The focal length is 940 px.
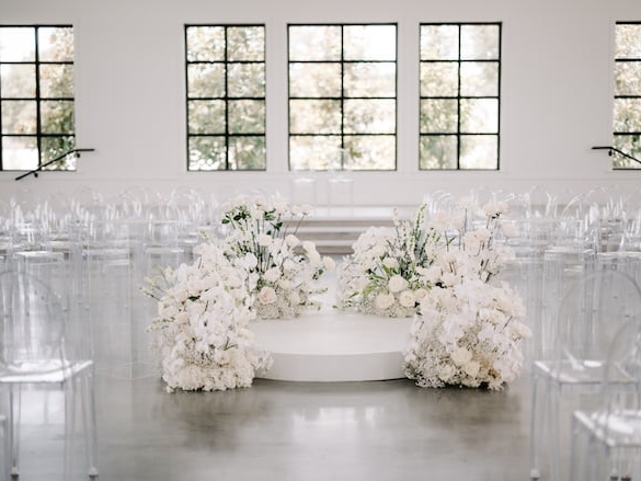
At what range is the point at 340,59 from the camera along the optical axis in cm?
1507

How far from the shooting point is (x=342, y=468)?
13.3 feet

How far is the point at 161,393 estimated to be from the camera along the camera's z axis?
5322mm

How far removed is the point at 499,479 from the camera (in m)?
3.91

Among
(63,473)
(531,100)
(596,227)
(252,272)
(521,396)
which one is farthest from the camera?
(531,100)

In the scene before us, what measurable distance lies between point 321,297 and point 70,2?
878 cm

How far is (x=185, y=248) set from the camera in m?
10.0

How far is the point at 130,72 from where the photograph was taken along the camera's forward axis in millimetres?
14937

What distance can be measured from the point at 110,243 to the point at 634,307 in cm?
476

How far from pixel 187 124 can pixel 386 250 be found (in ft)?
30.3

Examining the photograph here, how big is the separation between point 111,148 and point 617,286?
8.90 m

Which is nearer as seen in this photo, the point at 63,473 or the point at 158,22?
the point at 63,473

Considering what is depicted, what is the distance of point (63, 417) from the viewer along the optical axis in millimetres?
4904

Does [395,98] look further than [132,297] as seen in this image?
Yes

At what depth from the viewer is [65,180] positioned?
15.0 m

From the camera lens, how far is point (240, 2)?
1483 centimetres

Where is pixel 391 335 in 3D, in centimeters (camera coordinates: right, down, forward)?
(45, 61, 597)

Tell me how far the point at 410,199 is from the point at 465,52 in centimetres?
251

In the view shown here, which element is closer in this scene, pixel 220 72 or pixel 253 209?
pixel 253 209

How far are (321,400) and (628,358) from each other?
1.87 meters

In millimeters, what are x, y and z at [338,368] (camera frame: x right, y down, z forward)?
(104, 757, 5534)

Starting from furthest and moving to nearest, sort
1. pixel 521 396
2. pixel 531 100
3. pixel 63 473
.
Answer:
pixel 531 100, pixel 521 396, pixel 63 473

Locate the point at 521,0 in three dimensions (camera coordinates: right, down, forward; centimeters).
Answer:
(315, -377, 1472)
